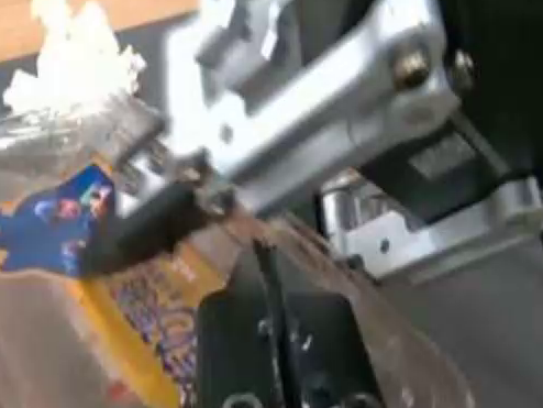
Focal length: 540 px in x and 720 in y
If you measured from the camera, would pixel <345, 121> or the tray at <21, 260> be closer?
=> I'd say pixel <345, 121>.
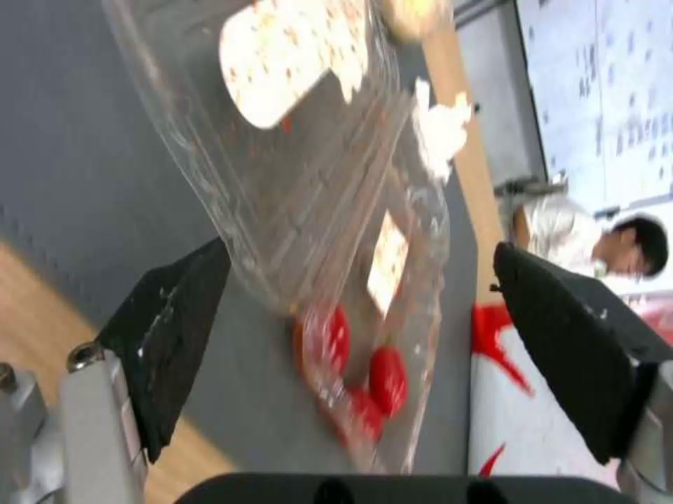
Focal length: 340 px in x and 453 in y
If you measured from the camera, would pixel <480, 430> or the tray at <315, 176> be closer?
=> I'd say the tray at <315, 176>.
